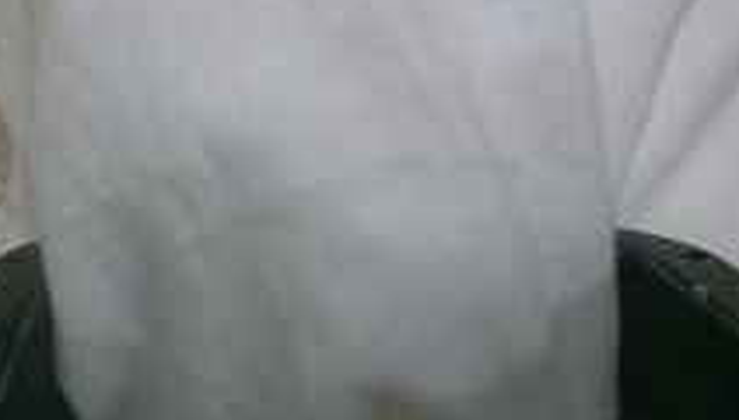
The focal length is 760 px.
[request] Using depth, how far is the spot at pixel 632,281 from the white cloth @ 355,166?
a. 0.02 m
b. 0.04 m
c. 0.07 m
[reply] b
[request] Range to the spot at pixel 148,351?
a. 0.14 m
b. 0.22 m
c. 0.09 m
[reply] c
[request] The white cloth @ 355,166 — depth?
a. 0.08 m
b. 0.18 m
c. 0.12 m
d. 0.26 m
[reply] a
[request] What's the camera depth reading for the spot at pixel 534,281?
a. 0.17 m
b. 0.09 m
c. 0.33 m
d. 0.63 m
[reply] b
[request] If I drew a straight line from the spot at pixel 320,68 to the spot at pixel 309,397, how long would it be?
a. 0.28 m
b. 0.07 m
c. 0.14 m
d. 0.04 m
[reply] d
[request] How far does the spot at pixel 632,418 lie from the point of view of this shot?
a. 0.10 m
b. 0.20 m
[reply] a
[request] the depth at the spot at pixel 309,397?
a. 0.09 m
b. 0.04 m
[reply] a
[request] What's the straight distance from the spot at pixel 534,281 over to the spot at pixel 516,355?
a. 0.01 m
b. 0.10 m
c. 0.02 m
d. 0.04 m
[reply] a
